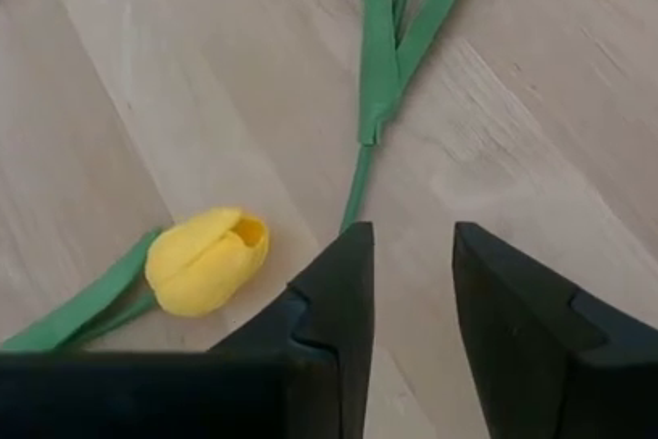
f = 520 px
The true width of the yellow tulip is 30 millimeters.
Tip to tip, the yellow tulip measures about 43 millimeters.
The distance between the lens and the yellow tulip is 172 millimeters.
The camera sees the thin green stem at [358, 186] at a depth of 201 millimeters.
